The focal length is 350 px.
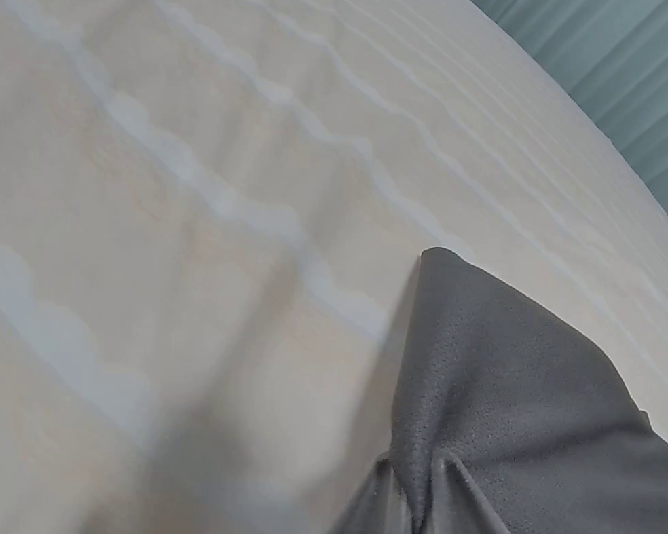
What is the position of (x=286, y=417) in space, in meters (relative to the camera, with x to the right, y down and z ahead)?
(-0.016, 0.047, 0.108)

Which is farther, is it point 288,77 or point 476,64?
point 476,64

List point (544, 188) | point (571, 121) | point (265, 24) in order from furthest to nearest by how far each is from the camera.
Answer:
point (571, 121)
point (544, 188)
point (265, 24)

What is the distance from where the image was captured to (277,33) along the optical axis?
21.9 cm

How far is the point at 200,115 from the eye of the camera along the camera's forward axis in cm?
15.3

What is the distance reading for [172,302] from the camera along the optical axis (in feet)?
0.360

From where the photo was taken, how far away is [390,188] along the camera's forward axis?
18.9 cm

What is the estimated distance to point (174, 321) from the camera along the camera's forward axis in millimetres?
107

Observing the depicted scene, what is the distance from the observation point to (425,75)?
1.005 ft

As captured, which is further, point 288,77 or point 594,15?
point 594,15

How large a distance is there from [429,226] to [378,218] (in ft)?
0.110

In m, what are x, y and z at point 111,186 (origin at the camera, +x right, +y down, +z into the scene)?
(-0.080, -0.028, 0.119)

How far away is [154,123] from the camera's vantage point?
5.49 inches

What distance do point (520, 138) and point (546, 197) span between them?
0.102m

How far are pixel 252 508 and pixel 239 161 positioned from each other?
0.129 m

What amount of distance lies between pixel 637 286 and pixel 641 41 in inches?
52.89

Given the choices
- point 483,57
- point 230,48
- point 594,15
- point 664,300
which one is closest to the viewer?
point 230,48

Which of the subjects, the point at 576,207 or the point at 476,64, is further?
the point at 476,64

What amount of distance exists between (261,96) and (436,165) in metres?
0.118

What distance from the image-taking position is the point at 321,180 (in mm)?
167

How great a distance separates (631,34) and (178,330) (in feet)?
5.508

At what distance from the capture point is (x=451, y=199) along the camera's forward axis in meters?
0.211

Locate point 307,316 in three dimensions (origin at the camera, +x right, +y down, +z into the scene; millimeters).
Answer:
(-10, 18, 130)
